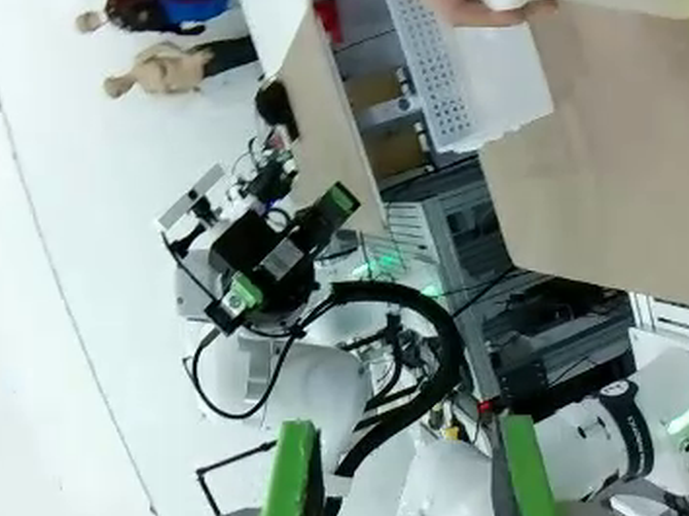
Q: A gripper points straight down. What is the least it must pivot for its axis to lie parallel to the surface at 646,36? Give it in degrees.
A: 90 degrees
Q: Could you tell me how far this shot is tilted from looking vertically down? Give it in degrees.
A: 81 degrees
